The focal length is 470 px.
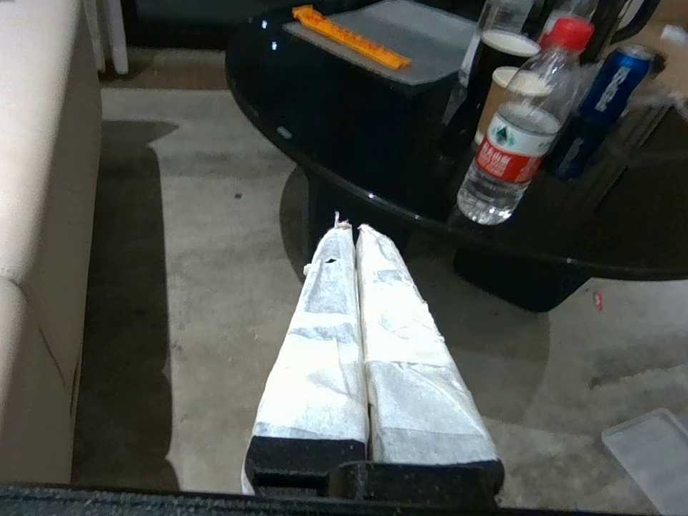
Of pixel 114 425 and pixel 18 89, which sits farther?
pixel 114 425

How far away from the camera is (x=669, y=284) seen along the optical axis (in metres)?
1.274

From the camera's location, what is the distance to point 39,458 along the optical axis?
392 mm

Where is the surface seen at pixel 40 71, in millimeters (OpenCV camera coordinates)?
(-419, -258, 610)

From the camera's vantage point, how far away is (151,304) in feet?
2.920

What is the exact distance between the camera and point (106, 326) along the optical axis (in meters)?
0.834

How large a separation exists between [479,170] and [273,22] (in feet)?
1.969

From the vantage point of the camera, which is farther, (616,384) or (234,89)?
(616,384)

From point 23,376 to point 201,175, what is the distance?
36.69 inches

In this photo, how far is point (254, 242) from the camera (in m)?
1.079

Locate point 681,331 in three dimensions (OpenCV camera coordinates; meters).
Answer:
(0.798, 0.175, 1.157)

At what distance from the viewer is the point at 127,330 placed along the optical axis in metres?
0.839

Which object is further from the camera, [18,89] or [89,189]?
[89,189]

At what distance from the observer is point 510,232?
1.786ft

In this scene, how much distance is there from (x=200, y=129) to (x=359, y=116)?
0.848 meters

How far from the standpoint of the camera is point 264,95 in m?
0.678

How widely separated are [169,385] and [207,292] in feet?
0.734

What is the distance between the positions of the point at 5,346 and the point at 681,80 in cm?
225.2

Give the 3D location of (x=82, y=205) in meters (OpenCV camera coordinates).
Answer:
(-0.403, -0.081, 0.686)

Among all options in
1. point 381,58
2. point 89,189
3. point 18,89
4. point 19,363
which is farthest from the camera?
point 381,58

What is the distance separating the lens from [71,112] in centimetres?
64.8

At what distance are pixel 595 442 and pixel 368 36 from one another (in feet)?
2.907

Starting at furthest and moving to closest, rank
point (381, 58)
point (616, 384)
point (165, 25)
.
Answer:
point (165, 25) > point (616, 384) > point (381, 58)
